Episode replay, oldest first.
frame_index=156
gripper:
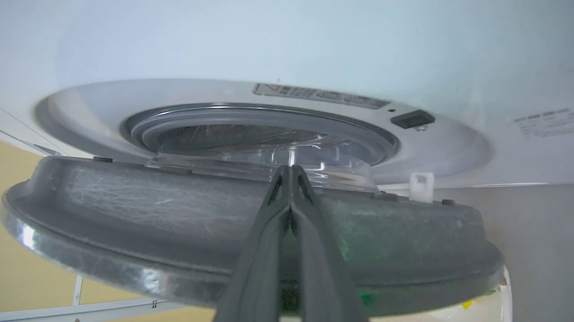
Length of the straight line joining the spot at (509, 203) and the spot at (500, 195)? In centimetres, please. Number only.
2.1
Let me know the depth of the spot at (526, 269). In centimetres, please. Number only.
40.2
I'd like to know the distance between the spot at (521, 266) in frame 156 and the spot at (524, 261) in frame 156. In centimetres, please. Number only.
1.2
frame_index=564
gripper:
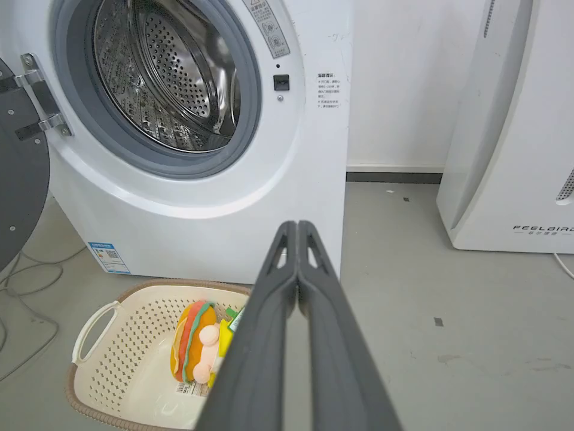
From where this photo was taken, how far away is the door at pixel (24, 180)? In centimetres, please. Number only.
48.4
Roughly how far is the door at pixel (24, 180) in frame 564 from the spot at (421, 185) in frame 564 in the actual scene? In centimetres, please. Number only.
106.4
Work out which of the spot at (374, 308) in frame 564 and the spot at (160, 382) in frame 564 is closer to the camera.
spot at (160, 382) in frame 564
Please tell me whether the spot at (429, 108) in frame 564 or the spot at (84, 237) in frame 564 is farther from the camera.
spot at (429, 108) in frame 564
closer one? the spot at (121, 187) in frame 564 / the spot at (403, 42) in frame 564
spot at (121, 187) in frame 564
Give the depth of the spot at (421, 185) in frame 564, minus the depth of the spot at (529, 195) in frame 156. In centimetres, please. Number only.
61.1
